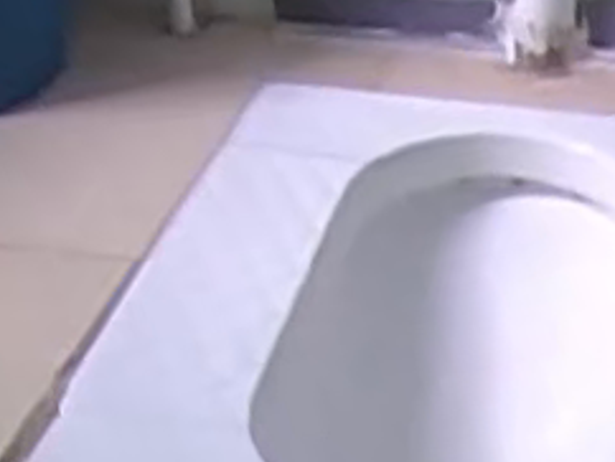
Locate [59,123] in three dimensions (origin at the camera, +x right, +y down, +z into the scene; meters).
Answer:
(-0.187, -0.081, 1.147)

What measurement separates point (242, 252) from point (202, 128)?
246 millimetres

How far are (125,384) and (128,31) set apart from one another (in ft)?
1.855

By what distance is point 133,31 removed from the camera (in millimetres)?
1333

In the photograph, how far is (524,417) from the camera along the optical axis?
118.7 cm

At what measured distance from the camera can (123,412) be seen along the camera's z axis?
819mm

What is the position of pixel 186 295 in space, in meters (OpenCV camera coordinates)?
(-0.074, 0.040, 0.907)

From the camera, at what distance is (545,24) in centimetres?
118.8

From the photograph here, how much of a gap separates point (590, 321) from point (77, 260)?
16.98 inches

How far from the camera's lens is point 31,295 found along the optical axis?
939mm

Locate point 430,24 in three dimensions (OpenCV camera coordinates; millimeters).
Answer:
(108, -180, 1279)

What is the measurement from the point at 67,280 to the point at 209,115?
0.929 feet

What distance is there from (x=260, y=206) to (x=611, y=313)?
0.323 meters

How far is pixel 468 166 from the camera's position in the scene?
1.114 meters

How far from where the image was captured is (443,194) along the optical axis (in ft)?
3.676

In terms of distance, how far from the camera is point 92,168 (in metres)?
1.124

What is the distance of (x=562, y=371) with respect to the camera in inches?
46.40
